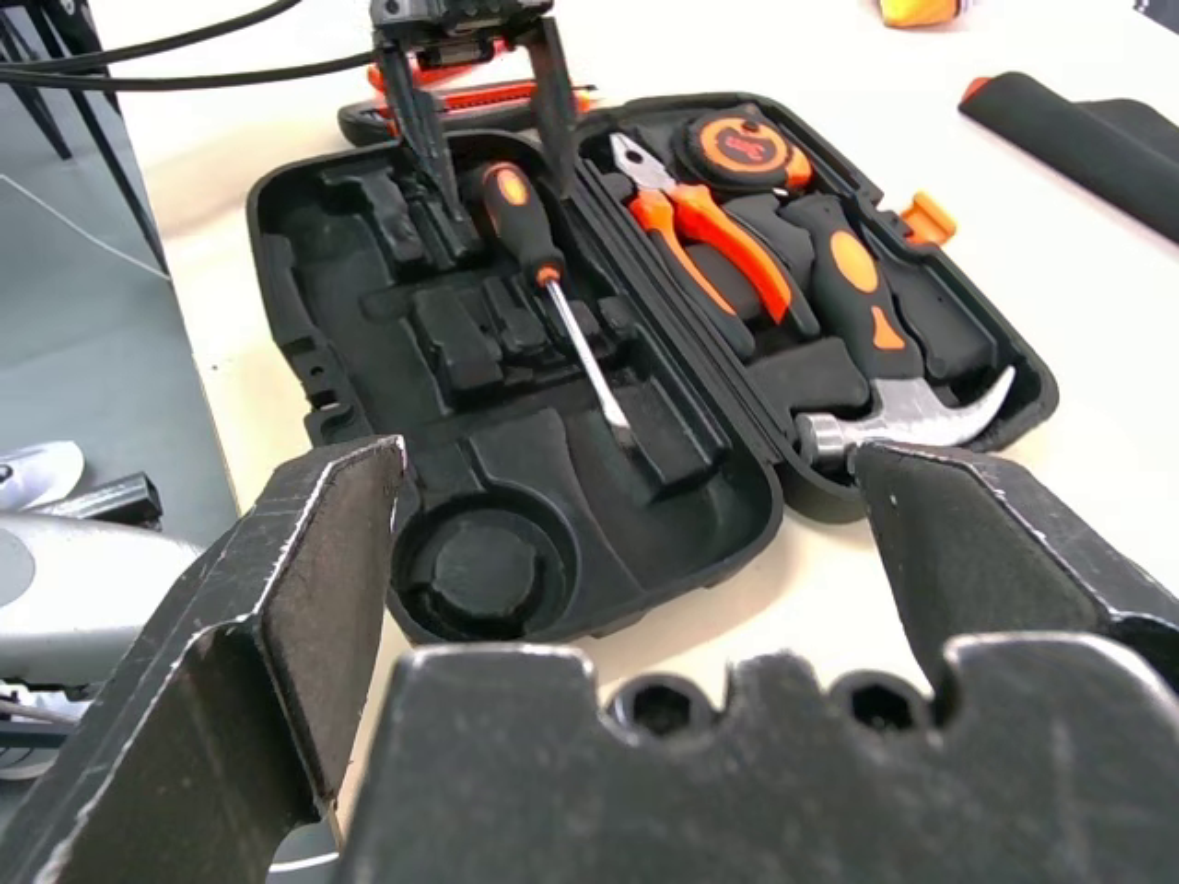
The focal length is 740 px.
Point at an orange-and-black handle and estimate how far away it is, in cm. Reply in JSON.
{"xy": [853, 302], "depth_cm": 31.3}
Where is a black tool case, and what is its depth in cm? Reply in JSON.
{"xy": [542, 533], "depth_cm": 24.5}
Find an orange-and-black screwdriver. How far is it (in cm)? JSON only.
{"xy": [518, 216], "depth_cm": 31.9}
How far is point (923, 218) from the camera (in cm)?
35.5
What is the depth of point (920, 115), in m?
0.464
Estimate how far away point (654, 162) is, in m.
0.357
